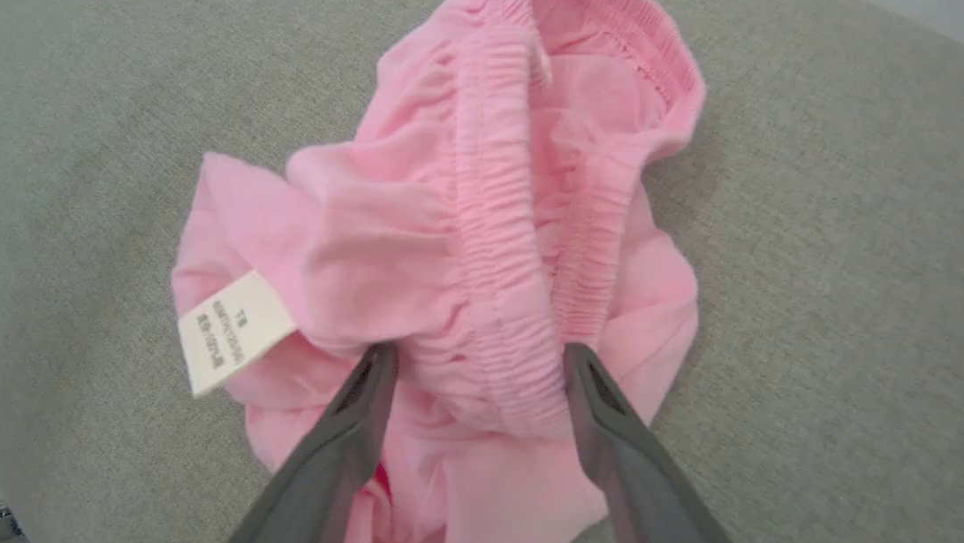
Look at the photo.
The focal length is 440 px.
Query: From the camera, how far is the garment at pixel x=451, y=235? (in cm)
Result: 10.3 cm.
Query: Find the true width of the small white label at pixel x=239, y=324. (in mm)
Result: 27 mm.
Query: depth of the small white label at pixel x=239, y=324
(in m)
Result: 0.110 m.
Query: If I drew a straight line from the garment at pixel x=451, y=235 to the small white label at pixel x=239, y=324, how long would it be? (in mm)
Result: 59 mm.
